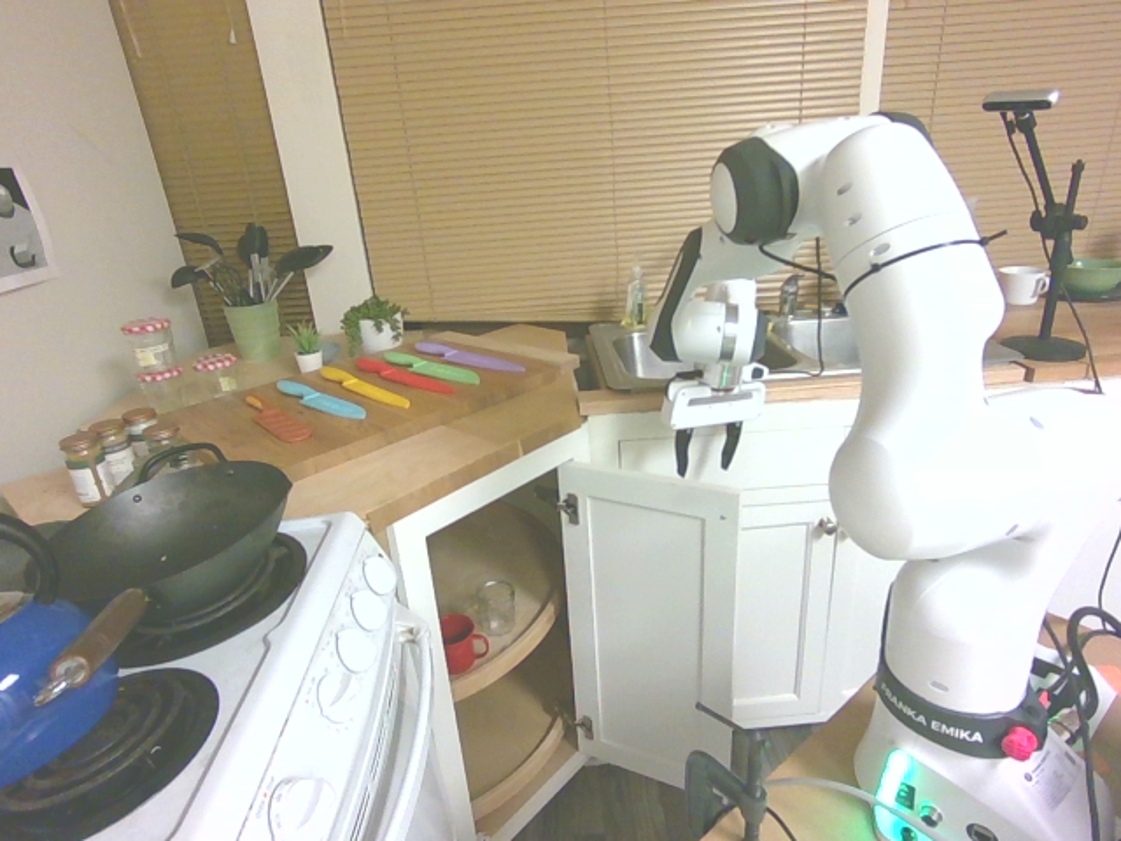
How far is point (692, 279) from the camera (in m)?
0.930
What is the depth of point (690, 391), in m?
1.154
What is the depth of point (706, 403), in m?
1.178
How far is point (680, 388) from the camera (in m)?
1.145
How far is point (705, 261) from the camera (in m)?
0.895
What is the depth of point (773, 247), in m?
0.827
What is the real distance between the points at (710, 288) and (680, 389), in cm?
17.0
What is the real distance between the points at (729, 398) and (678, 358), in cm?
18.3
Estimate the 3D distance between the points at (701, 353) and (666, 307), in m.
0.098
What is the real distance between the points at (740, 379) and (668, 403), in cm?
12.6
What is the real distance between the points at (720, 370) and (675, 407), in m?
0.095
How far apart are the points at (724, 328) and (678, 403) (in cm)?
17.1
